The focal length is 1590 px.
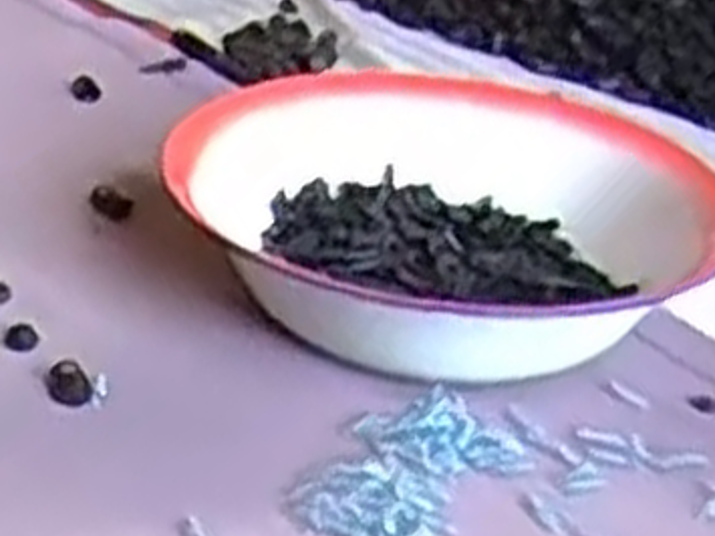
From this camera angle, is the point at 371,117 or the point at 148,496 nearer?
the point at 148,496

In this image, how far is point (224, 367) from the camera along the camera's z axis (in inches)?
26.98

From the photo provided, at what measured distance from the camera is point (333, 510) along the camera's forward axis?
0.60 metres

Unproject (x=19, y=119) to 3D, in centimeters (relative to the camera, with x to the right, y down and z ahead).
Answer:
(-19.7, -8.6, 92.3)

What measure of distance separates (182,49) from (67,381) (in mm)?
455

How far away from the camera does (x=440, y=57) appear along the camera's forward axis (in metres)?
1.14

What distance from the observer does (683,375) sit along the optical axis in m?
0.73

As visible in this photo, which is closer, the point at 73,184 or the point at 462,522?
the point at 462,522

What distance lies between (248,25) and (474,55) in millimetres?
165

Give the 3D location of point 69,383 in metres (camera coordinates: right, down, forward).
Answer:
(-0.117, 0.047, 0.648)

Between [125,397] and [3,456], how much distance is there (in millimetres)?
66

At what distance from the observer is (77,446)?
0.61 m

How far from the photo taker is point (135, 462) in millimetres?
613

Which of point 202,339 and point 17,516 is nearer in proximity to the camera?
point 17,516

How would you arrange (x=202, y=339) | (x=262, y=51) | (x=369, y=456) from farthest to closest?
(x=262, y=51) → (x=202, y=339) → (x=369, y=456)

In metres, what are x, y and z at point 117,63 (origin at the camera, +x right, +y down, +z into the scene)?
(-0.155, -0.132, 1.024)

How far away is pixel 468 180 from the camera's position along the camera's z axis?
83.7 centimetres

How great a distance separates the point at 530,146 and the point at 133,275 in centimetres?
22.0

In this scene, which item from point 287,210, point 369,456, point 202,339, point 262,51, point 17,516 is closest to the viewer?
point 17,516

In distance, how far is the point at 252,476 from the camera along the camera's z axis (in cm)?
61.5

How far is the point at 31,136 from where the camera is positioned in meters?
0.90

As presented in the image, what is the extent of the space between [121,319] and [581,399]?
205 millimetres

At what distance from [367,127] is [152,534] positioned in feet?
1.03
